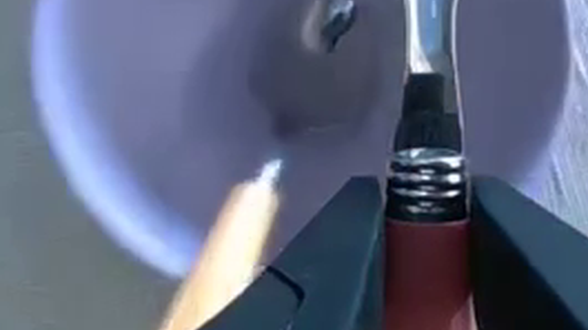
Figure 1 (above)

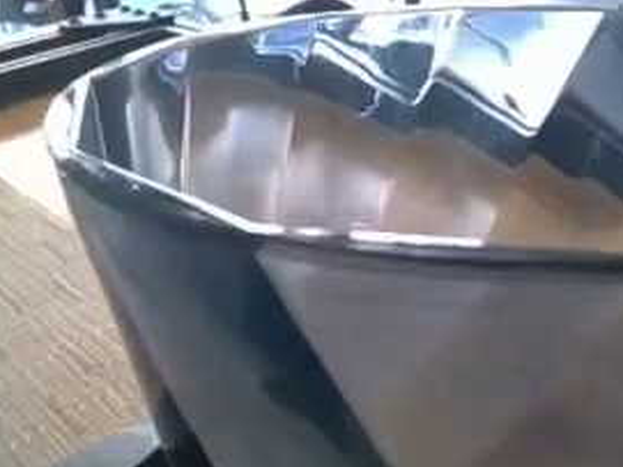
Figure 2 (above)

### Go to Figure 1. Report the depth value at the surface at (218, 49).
Maybe 25.5 cm.

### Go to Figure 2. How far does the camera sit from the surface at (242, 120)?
12.6 cm, roughly.

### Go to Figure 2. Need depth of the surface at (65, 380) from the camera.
Approximately 24.2 cm.

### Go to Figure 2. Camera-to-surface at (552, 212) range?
Roughly 13.9 cm.

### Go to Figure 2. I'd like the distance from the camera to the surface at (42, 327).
About 27.1 cm from the camera.

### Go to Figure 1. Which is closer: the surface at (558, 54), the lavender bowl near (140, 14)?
The surface at (558, 54), I think.

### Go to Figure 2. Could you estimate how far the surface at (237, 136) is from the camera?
Close to 12.5 cm.

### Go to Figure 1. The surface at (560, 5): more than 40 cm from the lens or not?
no

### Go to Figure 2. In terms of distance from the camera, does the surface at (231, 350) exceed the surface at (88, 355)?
no

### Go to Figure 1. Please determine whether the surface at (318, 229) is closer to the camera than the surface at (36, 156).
yes

